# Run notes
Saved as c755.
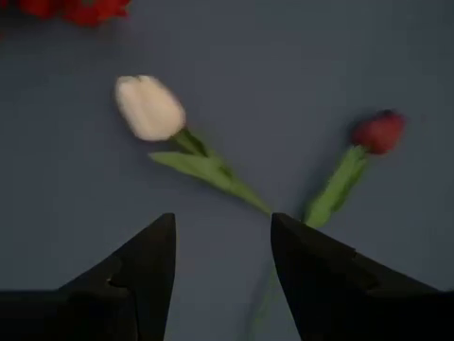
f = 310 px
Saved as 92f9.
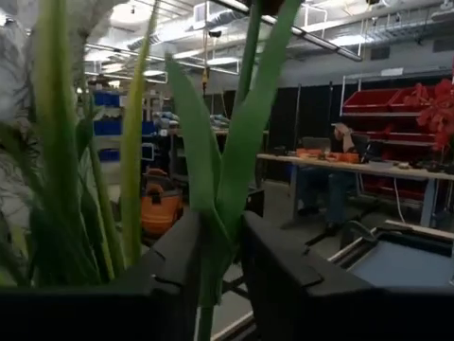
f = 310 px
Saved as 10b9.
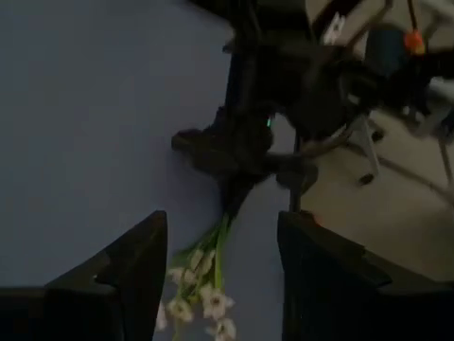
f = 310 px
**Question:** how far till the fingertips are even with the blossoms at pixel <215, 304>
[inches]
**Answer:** 7.2

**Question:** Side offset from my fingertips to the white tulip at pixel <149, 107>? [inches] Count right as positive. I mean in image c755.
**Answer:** -1.6

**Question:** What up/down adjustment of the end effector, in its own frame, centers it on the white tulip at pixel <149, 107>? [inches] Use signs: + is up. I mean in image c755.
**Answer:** 1.1

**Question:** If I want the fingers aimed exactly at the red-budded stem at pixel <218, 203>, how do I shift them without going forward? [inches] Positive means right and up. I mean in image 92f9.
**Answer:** (-0.1, 0.5)

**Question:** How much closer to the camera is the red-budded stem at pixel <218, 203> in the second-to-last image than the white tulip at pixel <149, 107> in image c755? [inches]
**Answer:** 3.7

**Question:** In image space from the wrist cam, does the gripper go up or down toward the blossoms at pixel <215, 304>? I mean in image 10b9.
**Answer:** down

